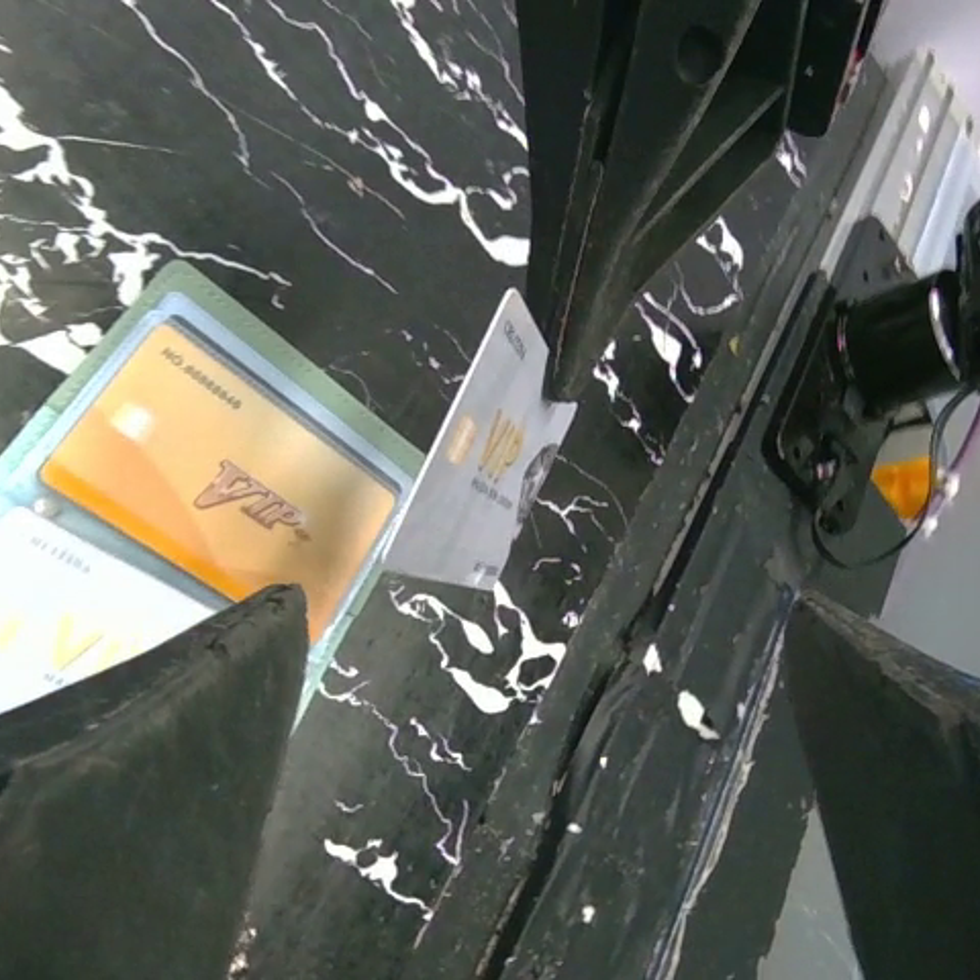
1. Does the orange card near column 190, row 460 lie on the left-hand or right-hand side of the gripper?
Aligning the TCP with the orange card near column 190, row 460 requires a shift to the left.
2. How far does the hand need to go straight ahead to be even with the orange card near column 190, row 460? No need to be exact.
The fingertips would draw even with the orange card near column 190, row 460 after a forward move of 0.08 metres.
